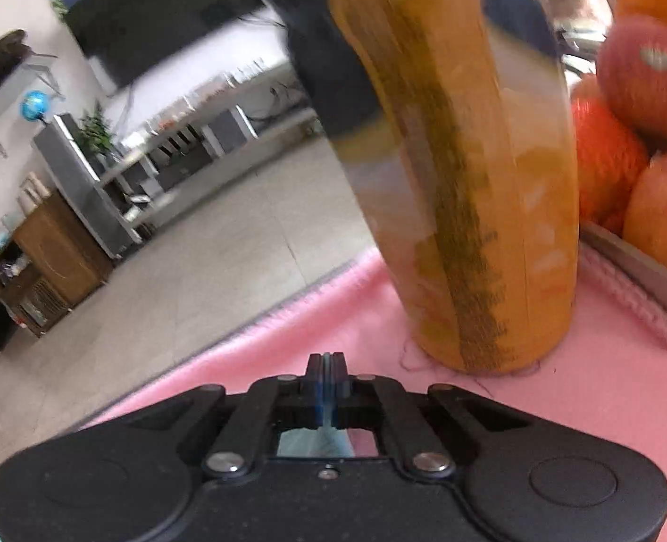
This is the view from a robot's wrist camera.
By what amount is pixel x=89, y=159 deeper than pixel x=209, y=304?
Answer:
Pixel x=89, y=159 is 50 centimeters farther back.
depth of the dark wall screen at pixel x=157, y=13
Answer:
The camera is 140 centimeters from the dark wall screen at pixel x=157, y=13.
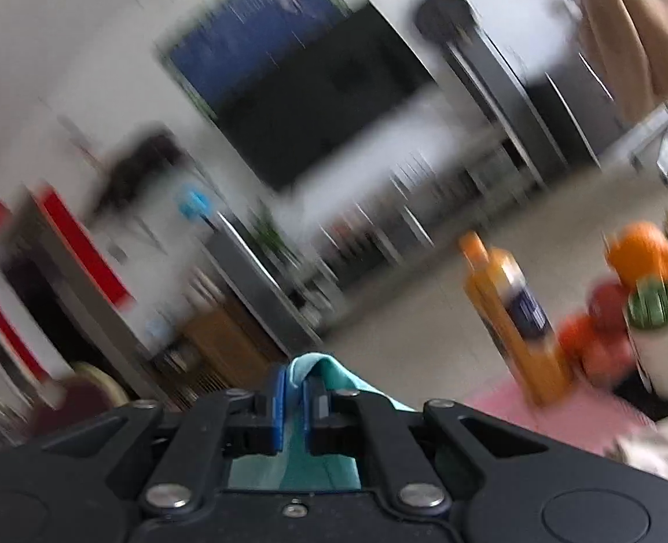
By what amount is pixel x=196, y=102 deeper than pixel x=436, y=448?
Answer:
Pixel x=196, y=102 is 239 centimeters farther back.
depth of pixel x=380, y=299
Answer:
The camera is 266 centimeters from pixel x=380, y=299.
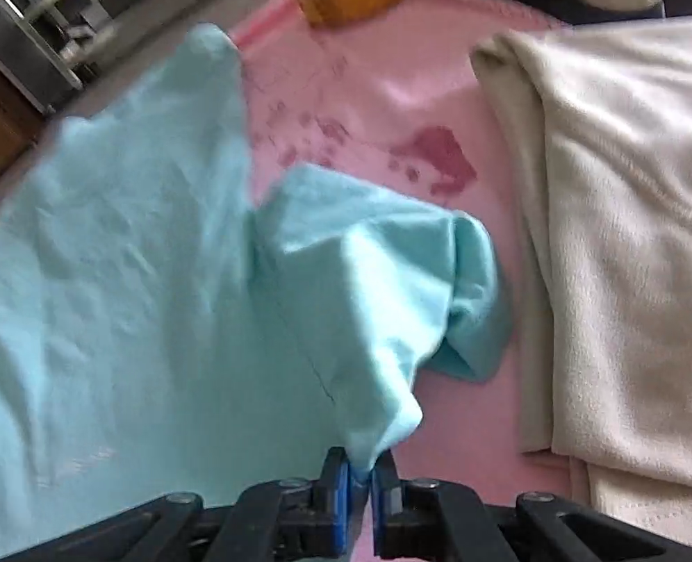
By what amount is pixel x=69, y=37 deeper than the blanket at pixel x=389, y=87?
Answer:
Pixel x=69, y=37 is 159 centimeters farther back.
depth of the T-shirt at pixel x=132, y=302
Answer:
The camera is 29 centimeters from the T-shirt at pixel x=132, y=302.
